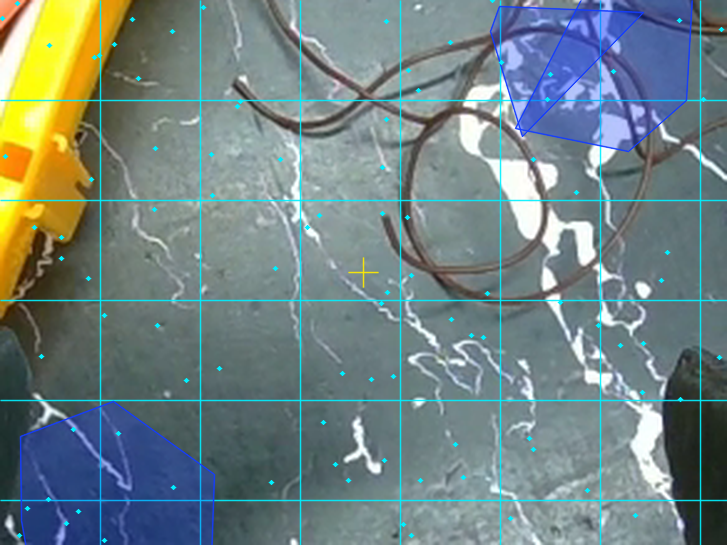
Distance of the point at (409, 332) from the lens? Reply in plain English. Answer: Looks like 0.30 m.
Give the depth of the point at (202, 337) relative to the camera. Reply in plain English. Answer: The depth is 0.29 m.
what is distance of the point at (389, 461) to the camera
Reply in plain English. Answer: 0.29 m, roughly.
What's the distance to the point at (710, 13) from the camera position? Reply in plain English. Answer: 0.32 m, roughly.
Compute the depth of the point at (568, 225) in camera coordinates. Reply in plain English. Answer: 0.31 m from the camera.
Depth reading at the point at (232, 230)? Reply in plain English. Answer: The point at (232, 230) sits about 0.29 m away.
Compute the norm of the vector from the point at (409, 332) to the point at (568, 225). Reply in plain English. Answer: Looks like 0.06 m.
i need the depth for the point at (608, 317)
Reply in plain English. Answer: Close to 0.31 m.
